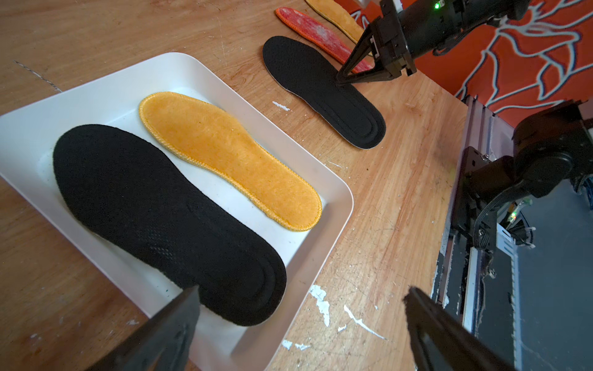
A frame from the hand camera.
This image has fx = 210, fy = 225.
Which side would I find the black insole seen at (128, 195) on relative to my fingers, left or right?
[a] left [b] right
a
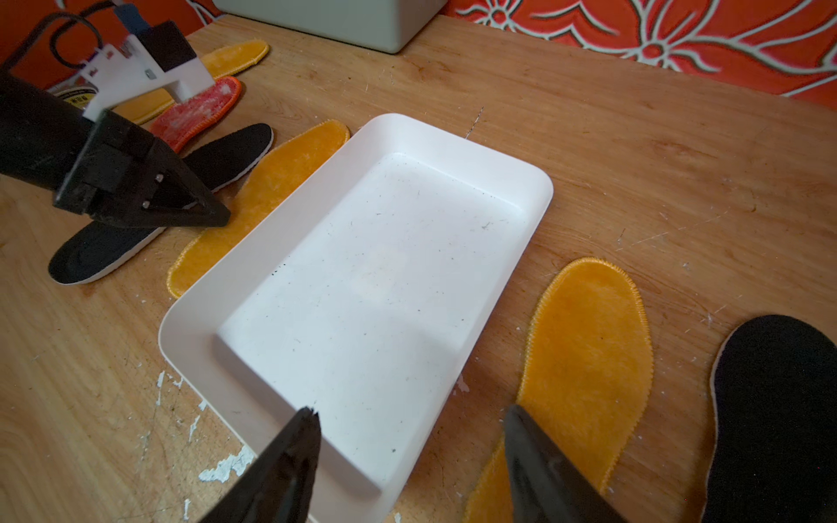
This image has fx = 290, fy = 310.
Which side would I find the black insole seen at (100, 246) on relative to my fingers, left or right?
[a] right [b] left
b
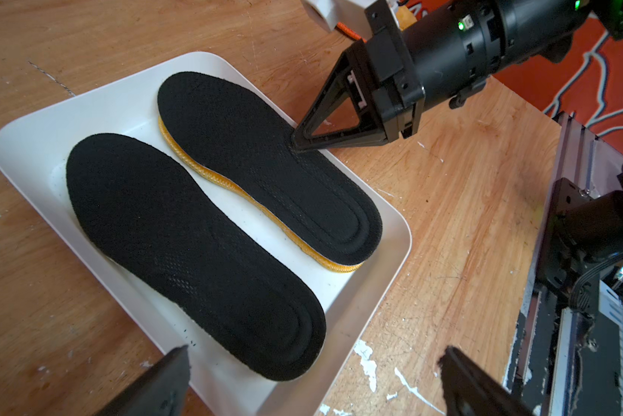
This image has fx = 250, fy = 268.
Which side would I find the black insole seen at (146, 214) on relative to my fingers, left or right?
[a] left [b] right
a
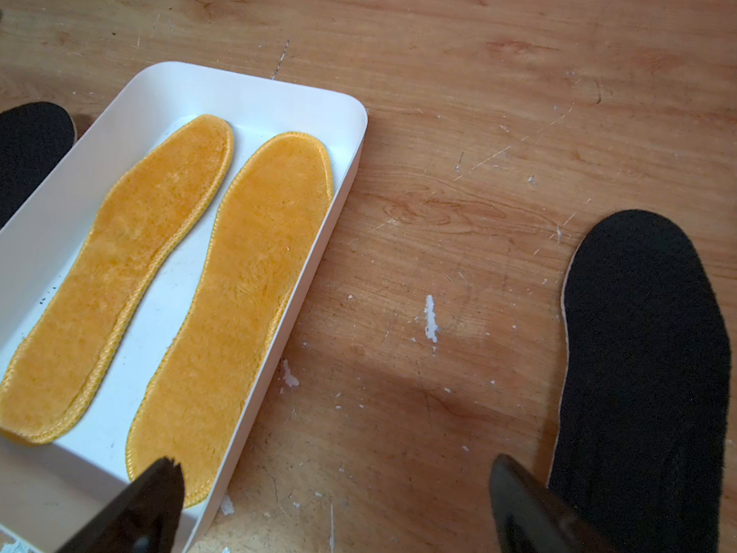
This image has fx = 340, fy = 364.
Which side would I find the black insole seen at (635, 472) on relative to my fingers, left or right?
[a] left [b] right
b
